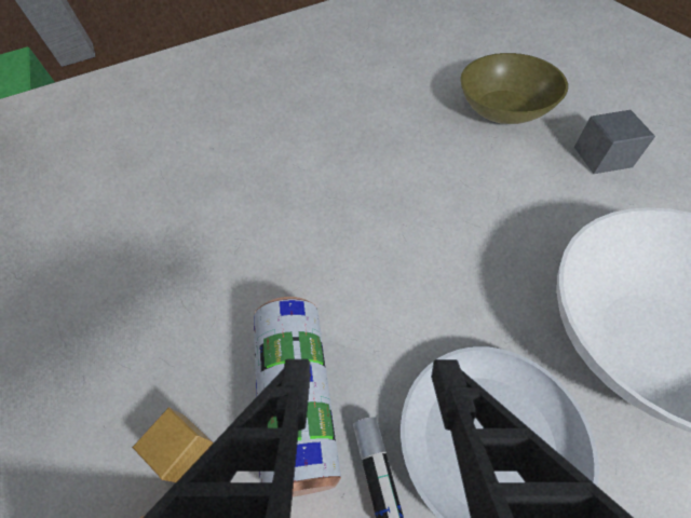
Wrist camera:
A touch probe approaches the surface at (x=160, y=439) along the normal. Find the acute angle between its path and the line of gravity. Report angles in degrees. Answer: 0
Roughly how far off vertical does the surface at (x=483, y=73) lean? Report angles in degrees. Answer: 34
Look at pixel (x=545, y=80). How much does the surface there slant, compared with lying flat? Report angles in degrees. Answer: 58
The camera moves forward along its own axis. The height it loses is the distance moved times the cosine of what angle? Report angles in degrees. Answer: 34
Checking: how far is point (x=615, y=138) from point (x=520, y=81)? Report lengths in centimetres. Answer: 16.0
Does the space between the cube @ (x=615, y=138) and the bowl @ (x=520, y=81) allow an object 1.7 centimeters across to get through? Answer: yes
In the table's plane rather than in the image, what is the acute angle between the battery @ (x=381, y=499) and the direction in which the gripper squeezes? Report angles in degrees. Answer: 76
